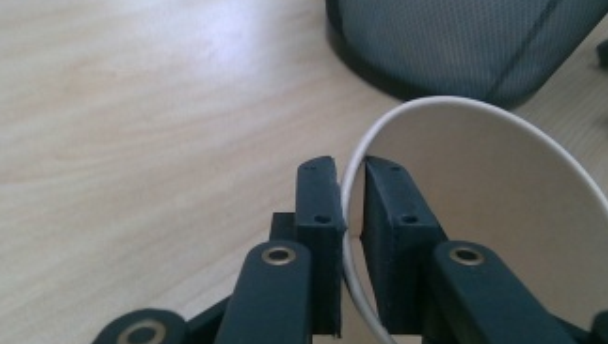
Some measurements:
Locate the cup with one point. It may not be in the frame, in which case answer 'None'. (507, 192)
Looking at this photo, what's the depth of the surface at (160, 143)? 23.8cm
